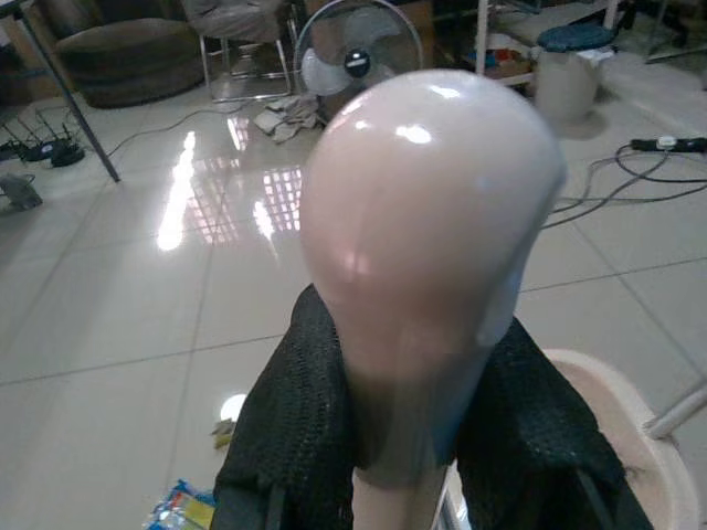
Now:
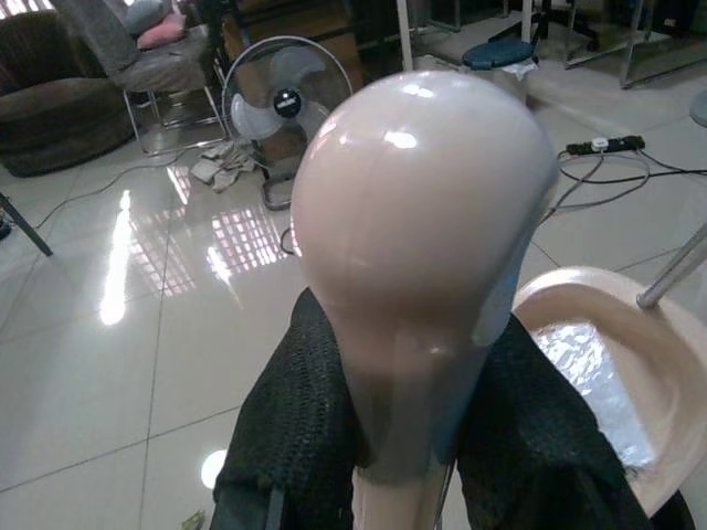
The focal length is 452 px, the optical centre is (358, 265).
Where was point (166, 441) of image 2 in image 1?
[207, 356]
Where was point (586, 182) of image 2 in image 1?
[644, 179]
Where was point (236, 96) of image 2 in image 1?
[309, 51]
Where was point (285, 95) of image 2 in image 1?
[356, 55]
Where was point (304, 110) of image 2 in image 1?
[372, 72]
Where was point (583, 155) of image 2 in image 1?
[646, 151]
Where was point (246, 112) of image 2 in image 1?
[317, 67]
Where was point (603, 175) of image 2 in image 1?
[664, 173]
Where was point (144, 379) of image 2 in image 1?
[193, 301]
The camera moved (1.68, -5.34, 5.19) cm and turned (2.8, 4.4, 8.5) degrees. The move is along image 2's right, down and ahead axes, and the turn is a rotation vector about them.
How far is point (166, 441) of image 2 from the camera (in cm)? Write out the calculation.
Match in image 1: (207, 356)
Lens distortion: small
With the camera's turn undone = (207, 356) rotated by (-2.8, -4.4, -8.5) degrees = (183, 407)
Shift in y = 407 - 441 = -34 px
Pixels from centre = 407 - 265 = 142 px
Depth = (focal length × move down - pixels from centre × move ahead) / shift = (452 × (-5.34) - 142 × 5.19) / (-34) = (-2413.68 - 736.98) / (-34) = -3150.66 / (-34) = 92.7 cm
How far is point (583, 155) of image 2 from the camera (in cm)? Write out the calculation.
Match in image 1: (646, 151)
Lens distortion: small
With the camera's turn undone = (646, 151) rotated by (-2.8, -4.4, -8.5) degrees = (579, 142)
Shift in y = 142 - 155 = -13 px
Pixels from centre = 142 - 265 = -123 px
Depth = (focal length × move down - pixels from centre × move ahead) / shift = (452 × (-5.34) - (-123) × 5.19) / (-13) = (-2413.68 - (-638.37)) / (-13) = -1775.31 / (-13) = 136.6 cm
